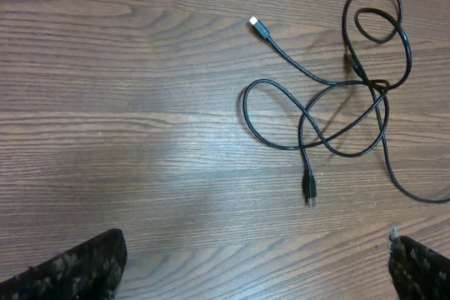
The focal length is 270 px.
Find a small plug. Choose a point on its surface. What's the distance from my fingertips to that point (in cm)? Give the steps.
Where the fingertips would meet: at (258, 246), depth: about 9.5 cm
Small plug: at (262, 30), depth: about 34.3 cm
Ahead = object depth - fingertip depth = 34.3 - 9.5 = 24.8 cm
Right of the fingertips: about 0.1 cm
Down from the fingertips: about -18.6 cm
Total distance = sqrt(ahead^2 + right^2 + down^2) = sqrt(24.8^2 + 0.1^2 + (-18.6)^2) = 31.0 cm
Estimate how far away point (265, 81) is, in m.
0.346
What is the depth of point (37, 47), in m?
0.278
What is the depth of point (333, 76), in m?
0.382
